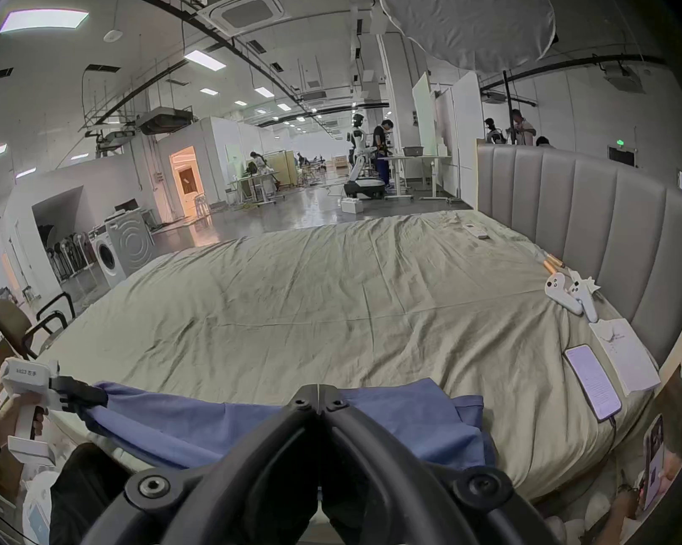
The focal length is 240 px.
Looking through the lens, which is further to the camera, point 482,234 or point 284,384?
point 482,234

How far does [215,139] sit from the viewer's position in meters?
5.788

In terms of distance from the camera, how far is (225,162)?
20.572ft

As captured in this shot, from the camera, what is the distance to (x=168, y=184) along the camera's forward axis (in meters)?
6.090

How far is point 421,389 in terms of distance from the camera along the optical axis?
0.301 m

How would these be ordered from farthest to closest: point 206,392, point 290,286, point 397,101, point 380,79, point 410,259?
point 380,79, point 397,101, point 410,259, point 290,286, point 206,392

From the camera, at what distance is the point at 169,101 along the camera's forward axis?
4.671 meters

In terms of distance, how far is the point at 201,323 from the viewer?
53.2cm

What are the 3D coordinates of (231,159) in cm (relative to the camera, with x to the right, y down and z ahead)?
(-340.3, -366.9, 656.9)

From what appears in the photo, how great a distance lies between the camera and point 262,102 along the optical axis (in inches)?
251.44

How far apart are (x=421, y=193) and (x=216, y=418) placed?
15.088 feet

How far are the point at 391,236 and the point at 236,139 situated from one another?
26.564 ft

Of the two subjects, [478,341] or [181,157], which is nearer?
[478,341]

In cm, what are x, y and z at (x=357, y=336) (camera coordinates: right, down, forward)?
(3.2, 12.2, 45.0)

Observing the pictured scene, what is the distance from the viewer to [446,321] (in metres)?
0.451

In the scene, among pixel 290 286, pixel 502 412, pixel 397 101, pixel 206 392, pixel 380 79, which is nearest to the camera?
pixel 502 412

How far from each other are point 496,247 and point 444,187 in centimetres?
383.8

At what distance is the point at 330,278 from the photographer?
26.21 inches

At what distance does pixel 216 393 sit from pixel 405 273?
53.5 cm

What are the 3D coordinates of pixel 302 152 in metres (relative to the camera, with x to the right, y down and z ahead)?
(-1.161, -3.841, 6.961)

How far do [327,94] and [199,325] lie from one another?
27.737 ft

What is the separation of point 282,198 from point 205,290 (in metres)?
5.616

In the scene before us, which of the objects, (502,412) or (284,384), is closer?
(502,412)
